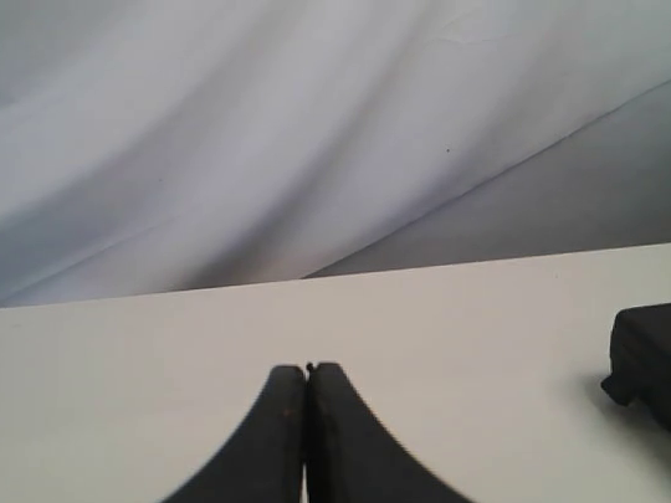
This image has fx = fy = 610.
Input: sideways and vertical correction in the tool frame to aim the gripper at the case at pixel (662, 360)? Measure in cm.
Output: Move the gripper 23.3 centimeters to the right and 12.4 centimeters down.
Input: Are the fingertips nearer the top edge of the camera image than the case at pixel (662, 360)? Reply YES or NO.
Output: NO.
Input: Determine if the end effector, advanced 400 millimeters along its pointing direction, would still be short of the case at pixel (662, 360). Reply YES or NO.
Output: NO
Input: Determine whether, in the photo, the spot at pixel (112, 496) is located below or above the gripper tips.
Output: The spot at pixel (112, 496) appears below the gripper tips in the photo.
